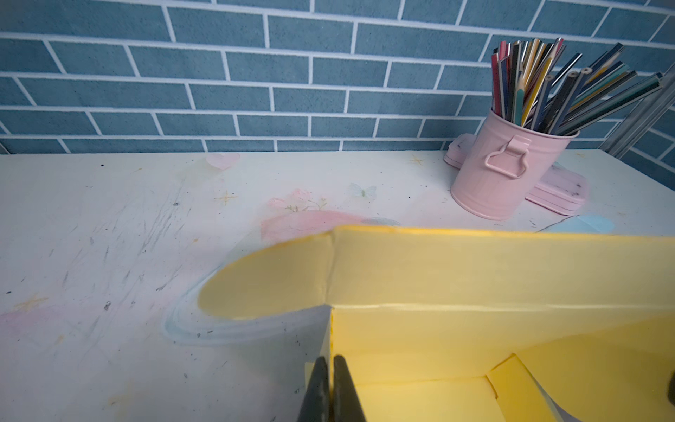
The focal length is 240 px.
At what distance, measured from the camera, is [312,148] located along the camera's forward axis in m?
0.462

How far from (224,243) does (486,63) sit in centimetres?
49.6

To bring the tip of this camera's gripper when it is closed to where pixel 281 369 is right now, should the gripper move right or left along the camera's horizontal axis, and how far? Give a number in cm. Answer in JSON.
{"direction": "left", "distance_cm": 3.7}

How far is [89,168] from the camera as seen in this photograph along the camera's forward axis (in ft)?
1.147

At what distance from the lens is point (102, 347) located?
7.68 inches

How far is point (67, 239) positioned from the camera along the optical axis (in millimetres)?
265

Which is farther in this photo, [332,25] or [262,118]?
[262,118]

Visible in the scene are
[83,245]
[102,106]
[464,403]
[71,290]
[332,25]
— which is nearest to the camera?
[464,403]

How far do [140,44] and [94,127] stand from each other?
0.516ft

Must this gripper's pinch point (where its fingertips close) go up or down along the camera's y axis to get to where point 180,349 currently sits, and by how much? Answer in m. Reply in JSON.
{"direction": "down", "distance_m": 0.042}

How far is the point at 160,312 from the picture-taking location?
0.218 m

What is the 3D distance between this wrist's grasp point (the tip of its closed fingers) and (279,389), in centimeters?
11.6

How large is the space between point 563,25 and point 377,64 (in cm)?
30.5

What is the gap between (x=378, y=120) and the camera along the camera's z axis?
0.444m

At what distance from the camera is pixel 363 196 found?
0.353 metres

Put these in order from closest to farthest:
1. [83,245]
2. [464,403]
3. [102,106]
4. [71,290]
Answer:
[464,403]
[71,290]
[83,245]
[102,106]

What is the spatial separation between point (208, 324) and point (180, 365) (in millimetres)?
34

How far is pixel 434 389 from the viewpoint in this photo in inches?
7.42

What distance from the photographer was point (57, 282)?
230mm

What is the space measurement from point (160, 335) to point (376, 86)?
1.426 feet

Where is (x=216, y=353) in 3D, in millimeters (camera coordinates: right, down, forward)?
(-94, 96, 198)

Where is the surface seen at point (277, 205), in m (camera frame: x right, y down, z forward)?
(-0.070, -0.032, 0.326)

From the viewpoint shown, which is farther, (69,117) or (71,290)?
(69,117)

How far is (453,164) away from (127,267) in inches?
19.32

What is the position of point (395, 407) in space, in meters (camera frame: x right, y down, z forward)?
(0.051, 0.125, 0.179)

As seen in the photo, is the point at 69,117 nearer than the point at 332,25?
No

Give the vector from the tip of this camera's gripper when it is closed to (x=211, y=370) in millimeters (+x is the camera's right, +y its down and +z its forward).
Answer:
(-93, 53, 96)
